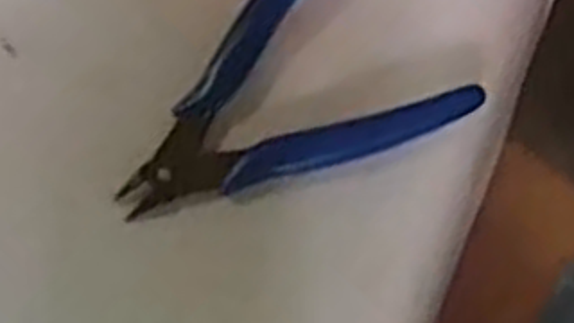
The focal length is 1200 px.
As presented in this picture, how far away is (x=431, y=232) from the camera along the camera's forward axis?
1.332 feet

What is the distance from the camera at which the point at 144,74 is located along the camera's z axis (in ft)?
1.358

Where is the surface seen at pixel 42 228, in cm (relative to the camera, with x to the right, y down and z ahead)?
(-8.1, 2.2, 39.8)

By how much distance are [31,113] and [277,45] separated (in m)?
0.087

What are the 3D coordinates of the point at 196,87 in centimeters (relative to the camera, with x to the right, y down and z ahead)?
(-3.1, -2.6, 41.4)

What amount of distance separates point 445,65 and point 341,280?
0.272 feet

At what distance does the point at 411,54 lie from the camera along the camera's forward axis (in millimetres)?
417

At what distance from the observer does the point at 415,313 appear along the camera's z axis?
402 millimetres

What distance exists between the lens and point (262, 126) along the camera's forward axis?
16.13 inches

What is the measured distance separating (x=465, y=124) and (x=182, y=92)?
97 mm

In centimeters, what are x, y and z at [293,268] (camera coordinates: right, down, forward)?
(0.2, 3.5, 39.6)

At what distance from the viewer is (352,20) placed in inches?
16.60

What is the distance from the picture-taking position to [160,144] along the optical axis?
0.409 m

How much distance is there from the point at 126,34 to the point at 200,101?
3.5cm

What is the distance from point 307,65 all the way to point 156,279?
90 mm

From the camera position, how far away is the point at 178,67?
1.360 feet

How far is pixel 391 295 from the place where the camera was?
40.0cm
